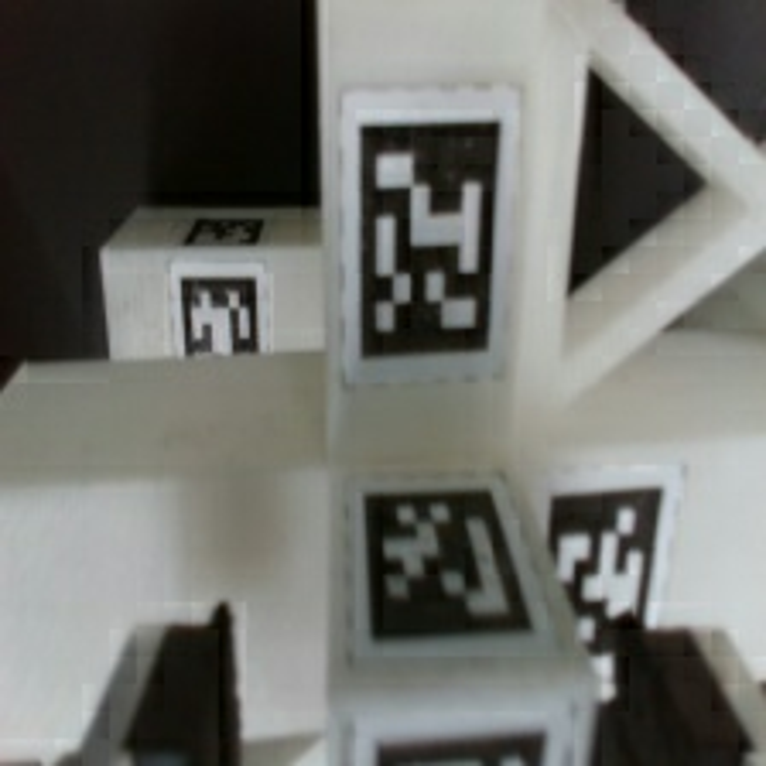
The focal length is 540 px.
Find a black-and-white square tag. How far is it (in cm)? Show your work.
Pixel: (425, 172)
Edge pixels: (347, 235), (511, 235)
Size in pixels = 511 − 347 = 164 px
True size ≈ 2.4 cm
Distance = focal length × true size ÷ size in pixels = 540 × 2.4 ÷ 164 = 7.9 cm
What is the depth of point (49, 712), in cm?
9.2
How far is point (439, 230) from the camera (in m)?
0.078
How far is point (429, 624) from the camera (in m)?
0.064
